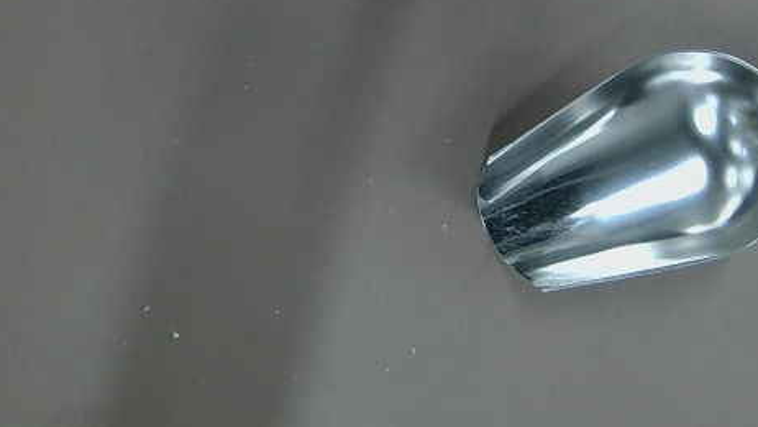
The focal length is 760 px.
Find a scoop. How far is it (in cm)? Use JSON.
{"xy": [665, 169], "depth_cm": 36.1}
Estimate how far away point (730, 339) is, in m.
0.382
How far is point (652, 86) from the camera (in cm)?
35.7
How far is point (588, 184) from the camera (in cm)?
36.4
